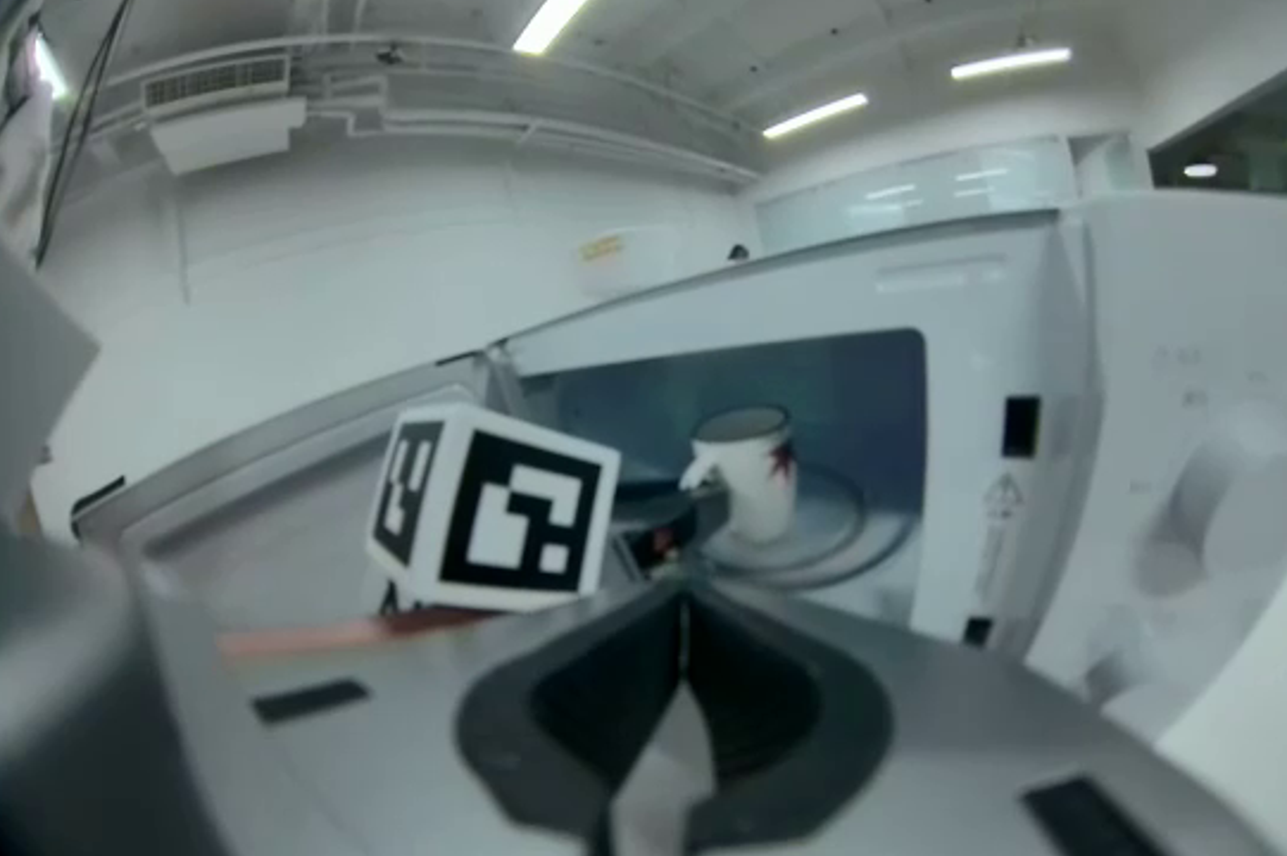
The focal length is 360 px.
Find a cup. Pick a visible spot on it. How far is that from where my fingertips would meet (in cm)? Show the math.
Where the fingertips would meet: pixel (661, 575), depth ≈ 10.7 cm
Cup: pixel (745, 469), depth ≈ 24.0 cm
Forward = object depth − fingertip depth = 24.0 − 10.7 = 13.3 cm
Right of the fingertips ≈ 4.9 cm
Down from the fingertips ≈ -1.0 cm
Total distance = √(forward² + right² + down²) = √(13.3² + 4.9² + (-1.0)²) = 14.2 cm
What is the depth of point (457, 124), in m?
2.03
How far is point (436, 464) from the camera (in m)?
0.10
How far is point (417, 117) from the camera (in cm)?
171.4
